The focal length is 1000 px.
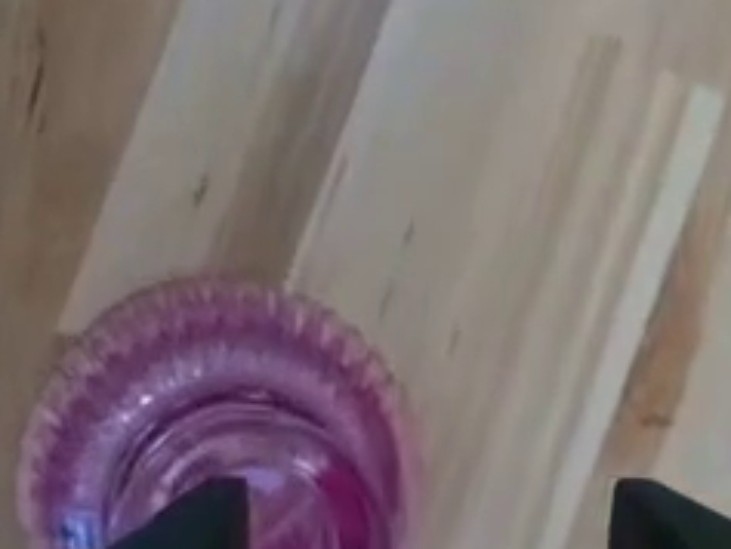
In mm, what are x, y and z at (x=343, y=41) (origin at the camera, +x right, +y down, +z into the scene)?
(-5, -54, 238)

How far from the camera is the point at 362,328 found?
236 mm

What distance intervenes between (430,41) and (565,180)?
0.047m

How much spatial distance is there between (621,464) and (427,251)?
73 millimetres

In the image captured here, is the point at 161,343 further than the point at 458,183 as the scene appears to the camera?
No

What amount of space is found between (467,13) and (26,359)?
131mm

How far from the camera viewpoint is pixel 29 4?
0.738ft

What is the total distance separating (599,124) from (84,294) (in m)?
0.130

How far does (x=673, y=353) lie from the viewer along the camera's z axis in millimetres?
252

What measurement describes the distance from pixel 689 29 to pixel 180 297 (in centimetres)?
14.3

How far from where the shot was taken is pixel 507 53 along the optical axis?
246mm

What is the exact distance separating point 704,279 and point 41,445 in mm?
166

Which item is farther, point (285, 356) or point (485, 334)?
point (485, 334)

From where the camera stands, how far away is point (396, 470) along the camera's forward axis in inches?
9.18

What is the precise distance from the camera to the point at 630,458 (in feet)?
0.816

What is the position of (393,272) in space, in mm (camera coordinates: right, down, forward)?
(7, 0, 239)

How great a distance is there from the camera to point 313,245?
0.235 meters

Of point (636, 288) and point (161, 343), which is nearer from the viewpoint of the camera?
point (161, 343)

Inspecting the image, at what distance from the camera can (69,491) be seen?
21.6cm

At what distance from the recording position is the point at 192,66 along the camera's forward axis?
0.231 m

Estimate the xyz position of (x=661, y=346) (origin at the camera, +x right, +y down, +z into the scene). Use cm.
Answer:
(7.4, 1.8, 25.1)
